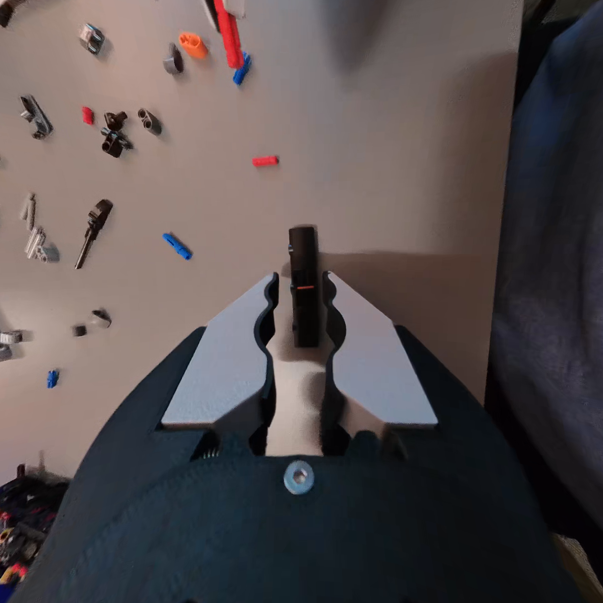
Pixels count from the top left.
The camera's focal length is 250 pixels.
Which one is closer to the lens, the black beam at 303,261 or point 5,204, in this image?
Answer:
The black beam at 303,261.
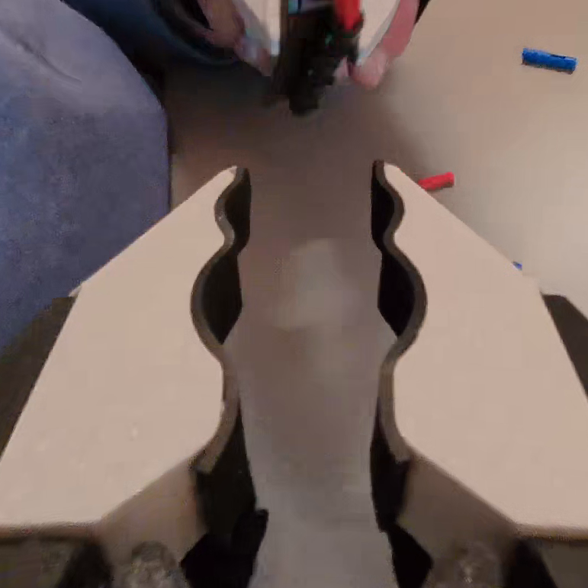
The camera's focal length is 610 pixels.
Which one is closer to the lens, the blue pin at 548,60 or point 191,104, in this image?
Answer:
The blue pin at 548,60.
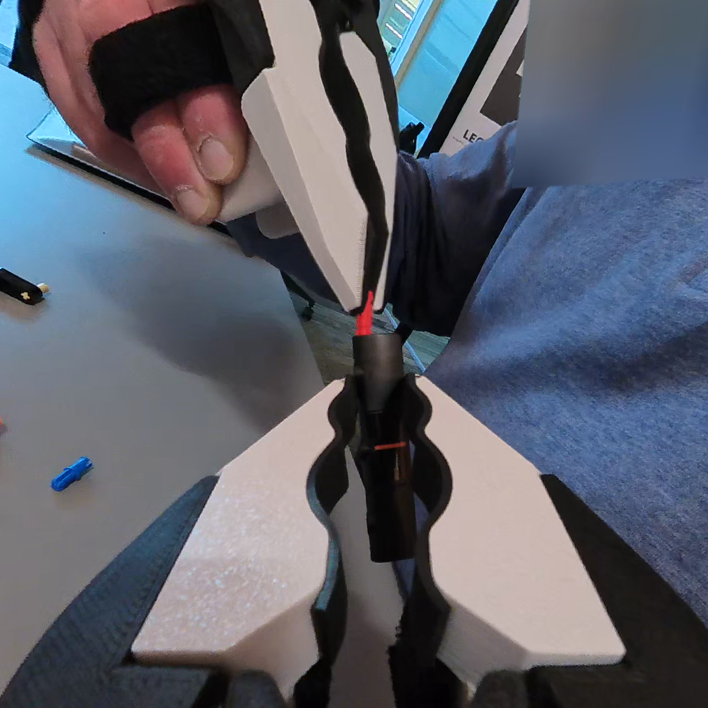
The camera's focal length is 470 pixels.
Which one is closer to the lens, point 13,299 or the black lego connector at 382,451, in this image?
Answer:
The black lego connector at 382,451.
